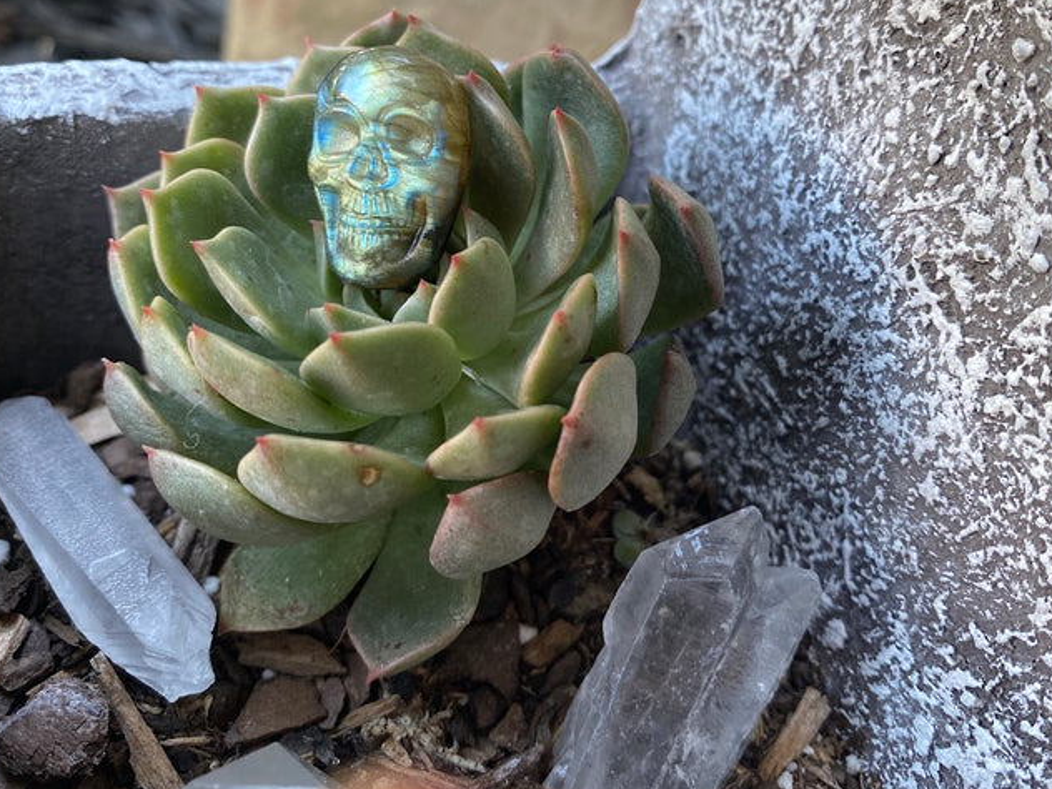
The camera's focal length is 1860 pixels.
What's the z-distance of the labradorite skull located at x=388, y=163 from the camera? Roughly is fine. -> Close to 241 millimetres.
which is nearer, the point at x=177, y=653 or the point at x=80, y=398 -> That would be the point at x=177, y=653.
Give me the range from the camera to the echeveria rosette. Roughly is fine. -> Approximately 234 millimetres.
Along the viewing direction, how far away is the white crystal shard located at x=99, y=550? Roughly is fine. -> About 262 millimetres from the camera.
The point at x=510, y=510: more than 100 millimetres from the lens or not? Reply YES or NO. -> YES
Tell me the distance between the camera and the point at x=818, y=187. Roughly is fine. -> It's about 256 millimetres away.
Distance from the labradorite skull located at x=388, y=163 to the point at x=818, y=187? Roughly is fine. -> Somewhere around 60 millimetres.
